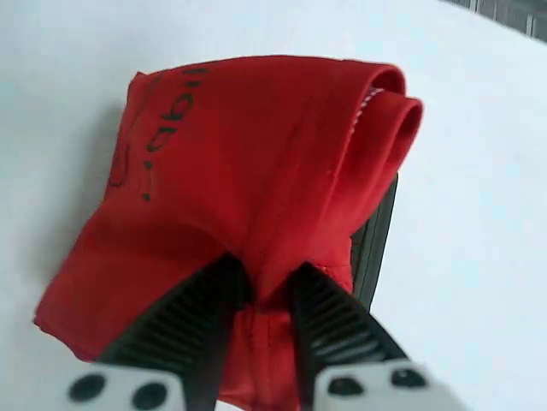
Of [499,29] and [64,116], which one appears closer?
[64,116]

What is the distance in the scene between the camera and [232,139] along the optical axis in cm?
13.0

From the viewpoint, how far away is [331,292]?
10.7 cm

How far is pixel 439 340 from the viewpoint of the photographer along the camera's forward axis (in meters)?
0.295

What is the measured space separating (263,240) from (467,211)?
247 millimetres

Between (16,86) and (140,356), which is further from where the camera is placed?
(16,86)

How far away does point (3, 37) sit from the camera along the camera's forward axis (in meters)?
0.233

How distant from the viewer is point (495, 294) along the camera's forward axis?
31.1 cm

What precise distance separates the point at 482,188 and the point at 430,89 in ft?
0.299

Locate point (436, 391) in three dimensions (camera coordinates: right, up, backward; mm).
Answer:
(29, -35, -72)

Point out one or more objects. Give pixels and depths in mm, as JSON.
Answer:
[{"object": "red shirt", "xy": [257, 154], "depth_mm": 122}, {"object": "dark shirt", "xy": [376, 235], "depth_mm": 256}]

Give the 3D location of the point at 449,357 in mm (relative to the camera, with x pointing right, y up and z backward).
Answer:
(128, -116, -296)

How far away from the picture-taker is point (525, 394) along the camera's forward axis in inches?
12.27

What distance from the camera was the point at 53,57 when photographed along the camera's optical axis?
23.9 cm

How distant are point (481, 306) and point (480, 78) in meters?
0.188

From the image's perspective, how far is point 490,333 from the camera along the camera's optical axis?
0.307 meters

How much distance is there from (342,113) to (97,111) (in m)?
0.191

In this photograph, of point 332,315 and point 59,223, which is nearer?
point 332,315
